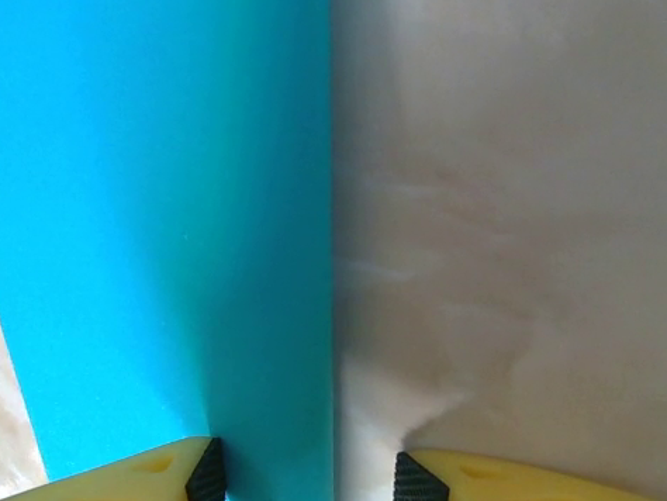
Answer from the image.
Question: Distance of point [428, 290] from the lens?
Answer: Approximately 7.3 cm.

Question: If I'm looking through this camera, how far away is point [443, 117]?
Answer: Approximately 6.4 cm.

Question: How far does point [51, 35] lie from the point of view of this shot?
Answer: Approximately 8.0 cm.

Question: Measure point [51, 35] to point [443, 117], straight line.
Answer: Approximately 5.9 cm.

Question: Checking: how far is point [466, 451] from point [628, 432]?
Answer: Approximately 2.2 cm.

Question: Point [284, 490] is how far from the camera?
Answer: Approximately 9.5 cm.

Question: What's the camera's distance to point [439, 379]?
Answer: Approximately 7.8 cm.

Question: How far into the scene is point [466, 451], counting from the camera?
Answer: Approximately 8.1 cm.

